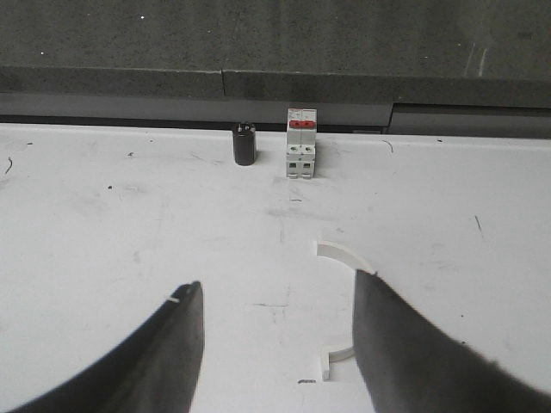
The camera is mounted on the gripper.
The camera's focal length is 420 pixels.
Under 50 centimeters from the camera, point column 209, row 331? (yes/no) yes
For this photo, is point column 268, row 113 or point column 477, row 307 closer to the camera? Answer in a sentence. Between point column 477, row 307 and point column 268, row 113, the nearer to the camera turns out to be point column 477, row 307.
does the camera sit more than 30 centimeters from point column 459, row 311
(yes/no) yes
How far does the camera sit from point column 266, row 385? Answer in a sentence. Measured from the camera, point column 266, row 385 is 36.0 centimeters away.
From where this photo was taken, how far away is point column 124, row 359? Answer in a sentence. Point column 124, row 359 sits 7.7 centimeters from the camera.
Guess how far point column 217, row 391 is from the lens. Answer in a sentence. The range from the camera to point column 217, row 391 is 35.8 centimeters.
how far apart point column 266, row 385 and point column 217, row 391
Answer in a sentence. Measured point to point, point column 266, row 385 and point column 217, row 391 are 4.1 centimeters apart.
